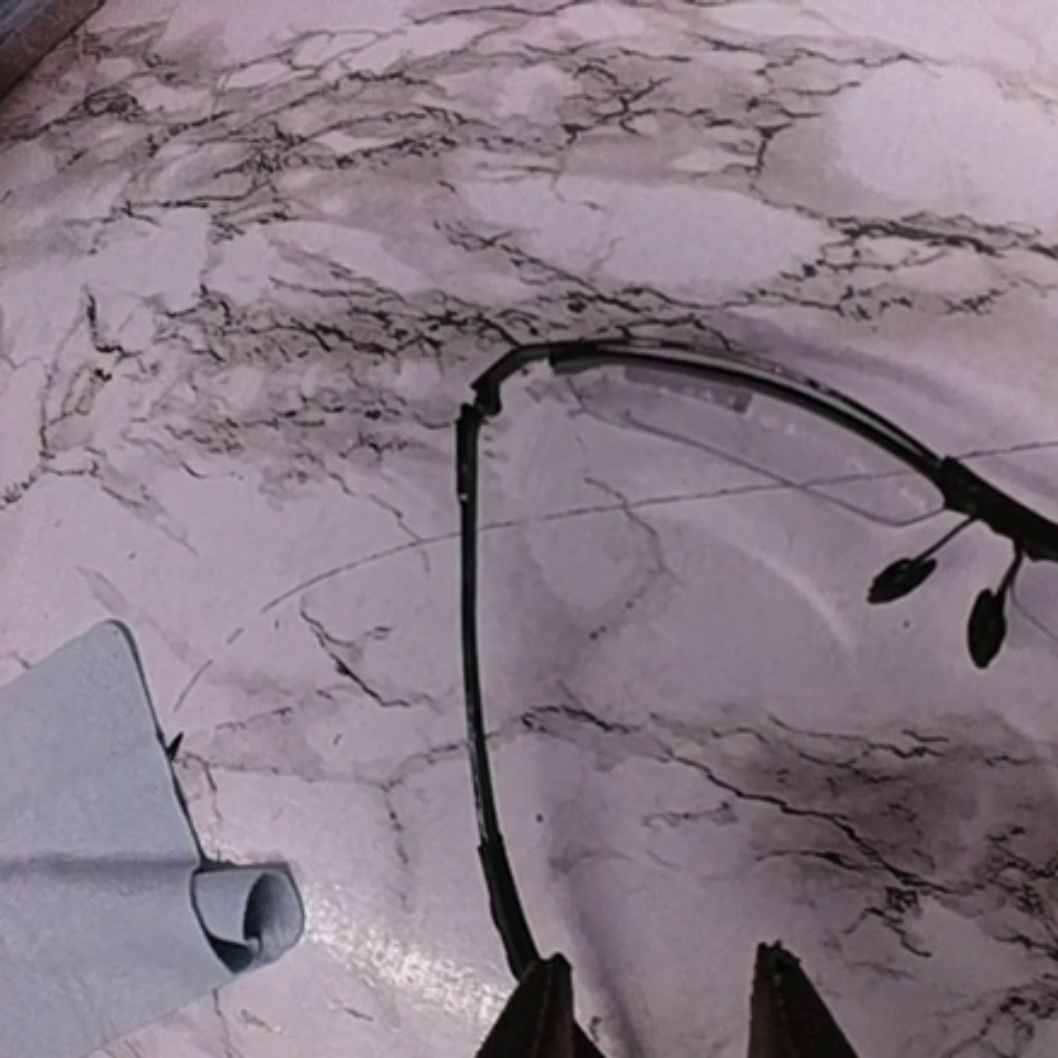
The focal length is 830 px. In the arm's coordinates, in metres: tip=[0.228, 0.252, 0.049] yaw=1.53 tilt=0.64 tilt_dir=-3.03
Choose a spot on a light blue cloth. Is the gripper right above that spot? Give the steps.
Light blue cloth: pixel (68, 919)
Going straight down, the gripper lands at: (686, 922)
Offset right in the picture ≈ -0.130 m
Offset up in the picture ≈ -0.011 m
Picture right, in the arm's axes = (cos(yaw), sin(yaw)) = (cos(1.53), sin(1.53)) = (0.041, 0.999)
Picture up, in the arm's axes = (-sin(yaw), cos(yaw)) = (-0.999, 0.041)
Move = offset right * picture right + offset up * picture up = -0.130 * (0.041, 0.999) + (-0.011) * (-0.999, 0.041) = (0.006, -0.130) m
New position = tip + move = (0.228, 0.252) + (0.006, -0.130) = (0.234, 0.122) m
Length of the move = sqrt(0.006^2 + (-0.130)^2) = 0.130 m
Lined up (within 0.02 m)? 0.130 >= 0.02, so no
